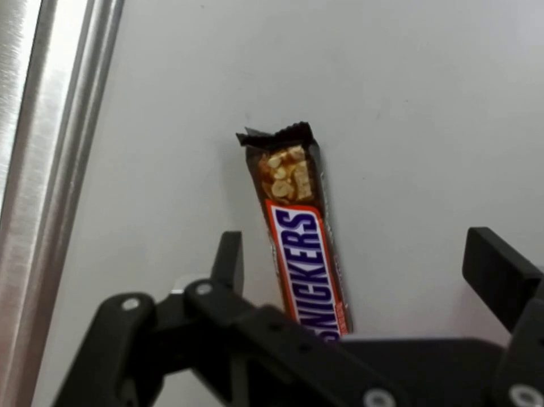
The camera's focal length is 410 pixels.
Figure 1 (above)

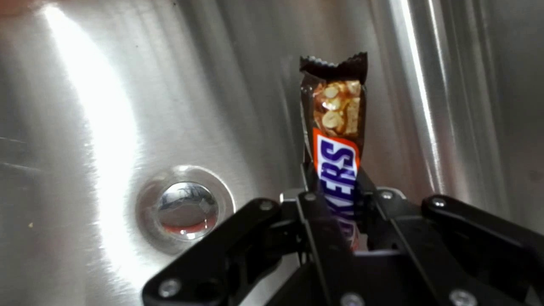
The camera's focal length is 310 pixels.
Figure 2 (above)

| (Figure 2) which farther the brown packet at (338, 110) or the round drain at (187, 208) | the round drain |
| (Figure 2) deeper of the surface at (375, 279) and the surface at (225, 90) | the surface at (225, 90) |
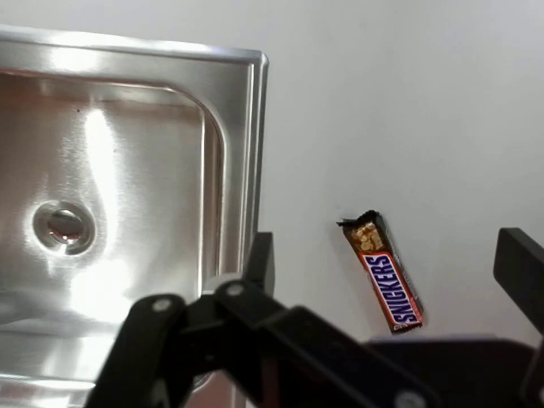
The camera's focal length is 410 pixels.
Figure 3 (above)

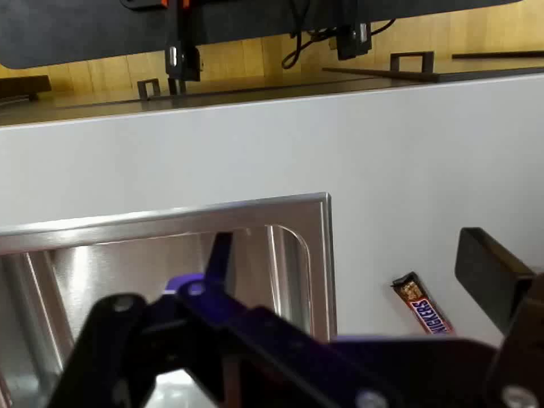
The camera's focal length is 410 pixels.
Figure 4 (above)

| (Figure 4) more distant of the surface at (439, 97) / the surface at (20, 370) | the surface at (20, 370) |
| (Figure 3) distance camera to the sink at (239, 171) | 34.7 cm |
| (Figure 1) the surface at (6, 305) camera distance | 21.7 cm |
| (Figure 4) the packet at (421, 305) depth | 53.2 cm |
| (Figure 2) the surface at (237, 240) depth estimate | 10.0 cm |
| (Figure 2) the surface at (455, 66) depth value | 19.9 cm |
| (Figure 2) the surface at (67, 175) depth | 20.9 cm |
